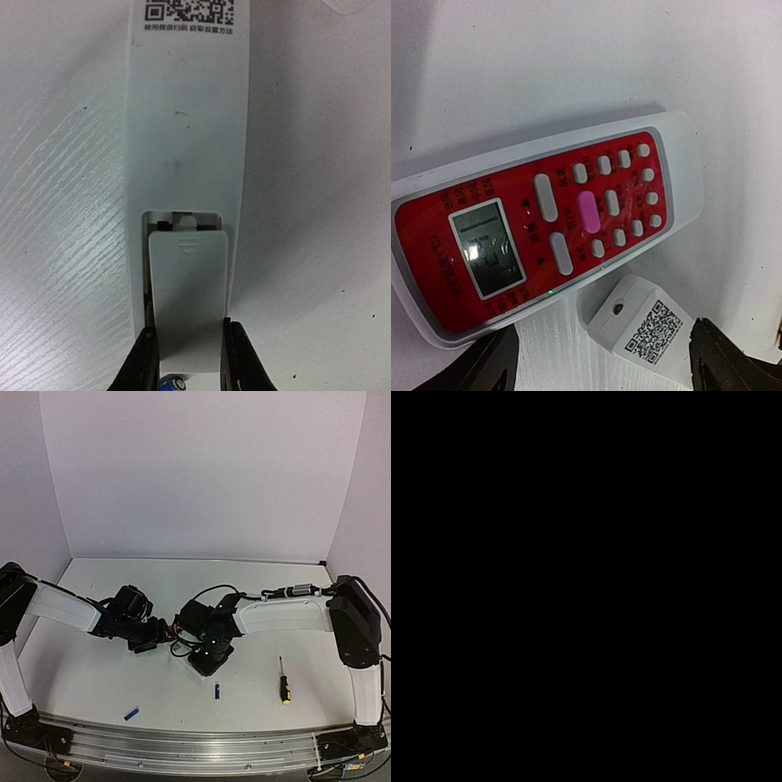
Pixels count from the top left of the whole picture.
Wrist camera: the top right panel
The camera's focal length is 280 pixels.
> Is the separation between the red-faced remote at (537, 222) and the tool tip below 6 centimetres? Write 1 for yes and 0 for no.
1
